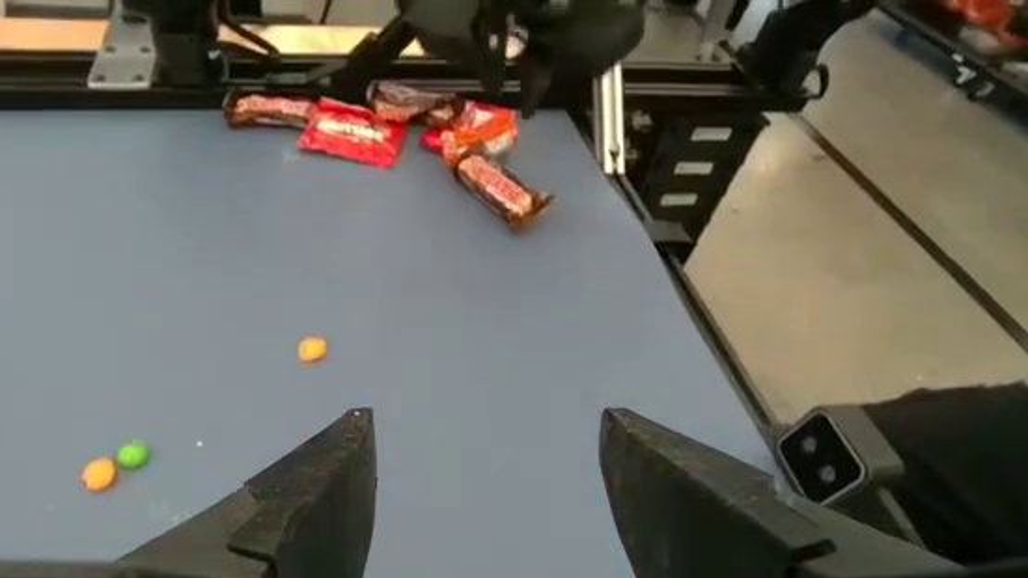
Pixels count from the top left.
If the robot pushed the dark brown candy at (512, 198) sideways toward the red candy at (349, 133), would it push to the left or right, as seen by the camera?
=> Left
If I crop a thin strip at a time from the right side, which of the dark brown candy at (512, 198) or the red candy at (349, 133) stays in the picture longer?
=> The red candy
